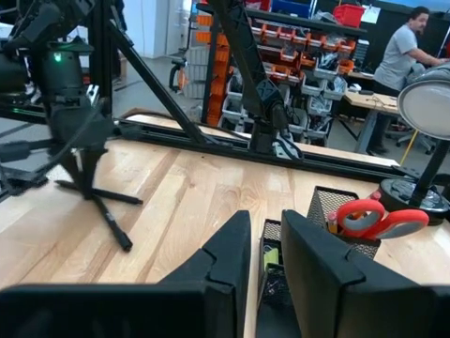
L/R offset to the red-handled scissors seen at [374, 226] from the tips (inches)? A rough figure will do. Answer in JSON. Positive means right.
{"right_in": 4}

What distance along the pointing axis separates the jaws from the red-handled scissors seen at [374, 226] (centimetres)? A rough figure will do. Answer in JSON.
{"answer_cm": 13}

